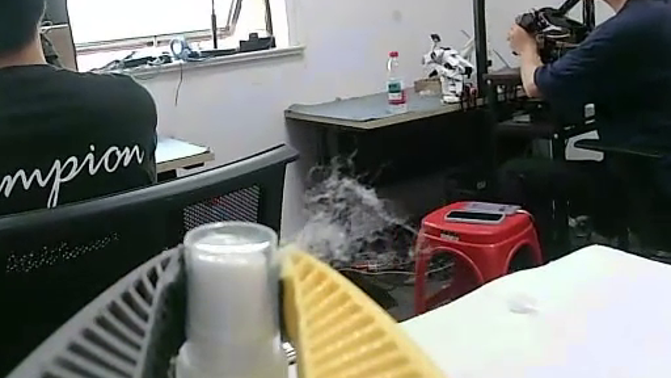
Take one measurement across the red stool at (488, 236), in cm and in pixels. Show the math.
Actual span ~ 35.8 cm
Edge pixels: (415, 267), (531, 219)
Apparent span = sqrt((531 - 415)**2 + (267 - 219)**2) = 126 px
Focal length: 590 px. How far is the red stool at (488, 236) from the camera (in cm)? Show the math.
Distance from the camera = focal length * actual span / apparent span = 590 * 35.8 / 126 = 167.6 cm
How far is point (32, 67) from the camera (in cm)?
81.3
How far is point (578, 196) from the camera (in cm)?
174.1
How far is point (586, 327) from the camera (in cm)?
54.2
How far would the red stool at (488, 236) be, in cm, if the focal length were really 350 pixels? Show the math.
Distance from the camera = focal length * actual span / apparent span = 350 * 35.8 / 126 = 99.4 cm
